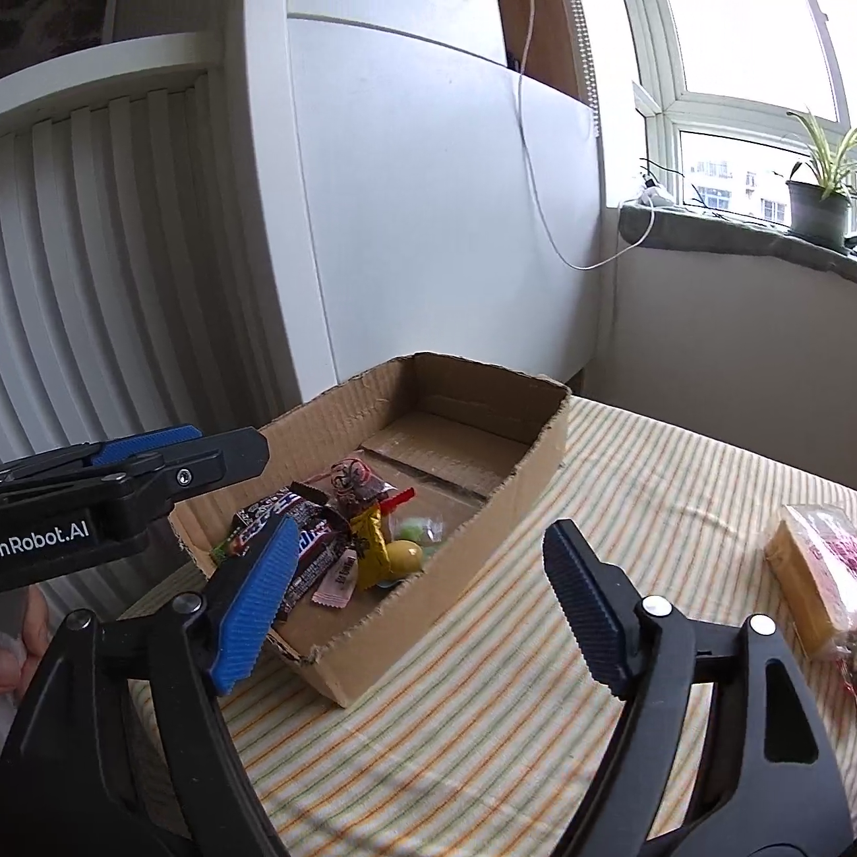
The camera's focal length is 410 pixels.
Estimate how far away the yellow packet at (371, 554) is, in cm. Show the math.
Actual size ≈ 4.4 cm
Opposite edges: (365, 509), (375, 585)
Apparent size = √((375 - 365)² + (585 - 509)²) = 77 px
Distance = focal length · actual size / apparent size = 410 · 4.4 / 77 = 23.4 cm
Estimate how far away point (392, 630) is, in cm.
16.1
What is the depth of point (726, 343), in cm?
55.9
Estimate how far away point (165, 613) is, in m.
0.06
